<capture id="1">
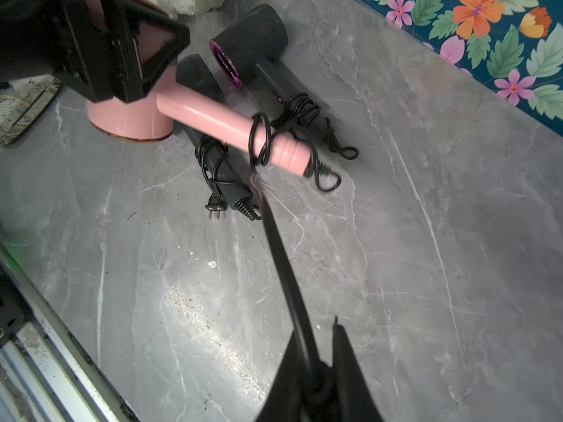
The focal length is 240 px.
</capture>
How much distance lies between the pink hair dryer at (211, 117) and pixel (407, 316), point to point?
341 mm.

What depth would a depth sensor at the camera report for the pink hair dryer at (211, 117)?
251 mm.

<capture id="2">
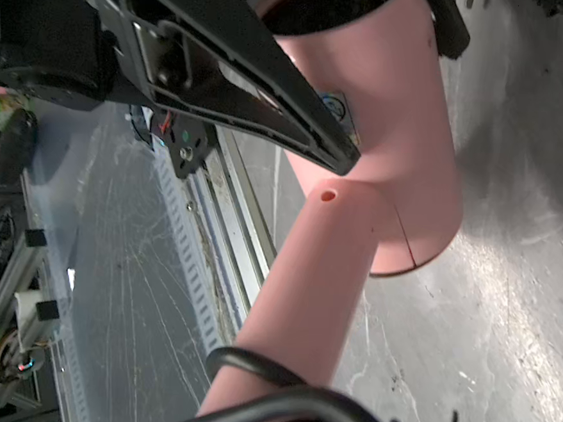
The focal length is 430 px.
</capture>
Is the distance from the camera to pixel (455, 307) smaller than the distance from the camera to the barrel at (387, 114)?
No.

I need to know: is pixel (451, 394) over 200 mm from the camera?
Yes.

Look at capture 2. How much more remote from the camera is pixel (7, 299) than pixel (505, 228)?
784 mm.

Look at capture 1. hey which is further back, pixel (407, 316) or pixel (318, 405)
Pixel (407, 316).

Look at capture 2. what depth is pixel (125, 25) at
161 mm.

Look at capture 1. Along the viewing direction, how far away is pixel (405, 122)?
378 mm.

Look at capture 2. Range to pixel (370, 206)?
171 mm.

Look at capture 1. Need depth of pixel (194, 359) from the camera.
349 mm.

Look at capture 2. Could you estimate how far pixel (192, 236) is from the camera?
484 mm.

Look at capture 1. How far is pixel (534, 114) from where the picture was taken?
336 mm.

